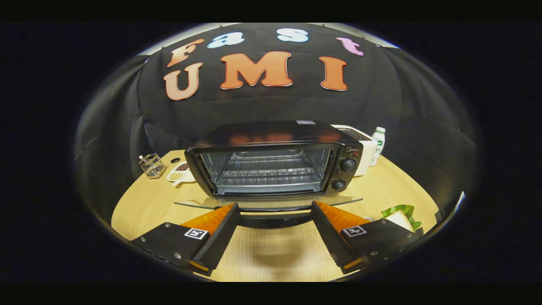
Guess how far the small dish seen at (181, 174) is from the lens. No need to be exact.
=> About 18 in.
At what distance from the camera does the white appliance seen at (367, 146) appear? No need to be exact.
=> About 14 in.
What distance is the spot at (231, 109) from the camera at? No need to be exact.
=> About 27 in.
